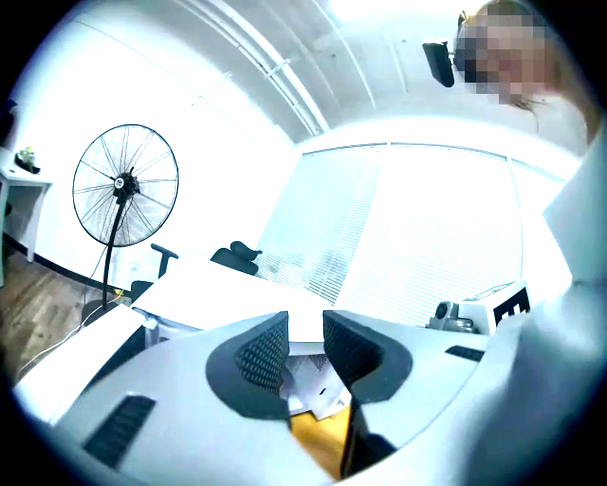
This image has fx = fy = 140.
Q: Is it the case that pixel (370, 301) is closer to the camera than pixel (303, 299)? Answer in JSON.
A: {"answer": false}
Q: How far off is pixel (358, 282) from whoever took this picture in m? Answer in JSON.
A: {"answer_m": 0.89}
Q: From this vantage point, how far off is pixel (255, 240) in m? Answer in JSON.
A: {"answer_m": 1.61}
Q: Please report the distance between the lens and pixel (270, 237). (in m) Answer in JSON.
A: {"answer_m": 1.50}
